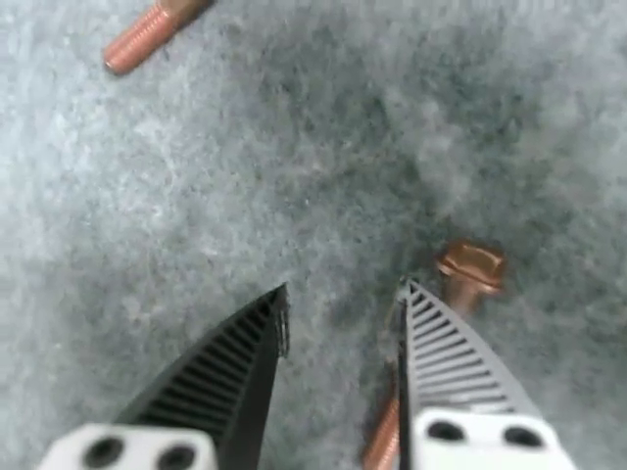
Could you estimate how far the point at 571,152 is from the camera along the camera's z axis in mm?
117

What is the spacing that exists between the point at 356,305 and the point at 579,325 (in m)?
0.06

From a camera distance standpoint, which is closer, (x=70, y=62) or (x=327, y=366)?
(x=327, y=366)

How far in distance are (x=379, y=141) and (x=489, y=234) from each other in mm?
41

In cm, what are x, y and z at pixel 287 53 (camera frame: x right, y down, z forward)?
(-0.8, -5.6, 13.6)

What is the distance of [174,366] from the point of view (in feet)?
0.32

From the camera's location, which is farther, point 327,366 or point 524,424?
point 327,366

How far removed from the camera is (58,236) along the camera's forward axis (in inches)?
6.25

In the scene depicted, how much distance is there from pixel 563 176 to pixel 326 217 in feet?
0.21

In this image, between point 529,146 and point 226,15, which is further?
point 226,15

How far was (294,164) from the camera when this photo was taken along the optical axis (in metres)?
0.14

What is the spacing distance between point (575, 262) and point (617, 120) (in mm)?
38

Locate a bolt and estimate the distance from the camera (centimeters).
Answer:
[148, 35], 14.1 centimeters

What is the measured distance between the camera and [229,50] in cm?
14.1

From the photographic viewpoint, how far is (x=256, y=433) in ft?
0.32

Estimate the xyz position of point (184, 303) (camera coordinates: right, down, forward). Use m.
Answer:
(-0.042, 0.023, 0.147)

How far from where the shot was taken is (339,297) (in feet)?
0.44

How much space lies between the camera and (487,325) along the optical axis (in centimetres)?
12.4
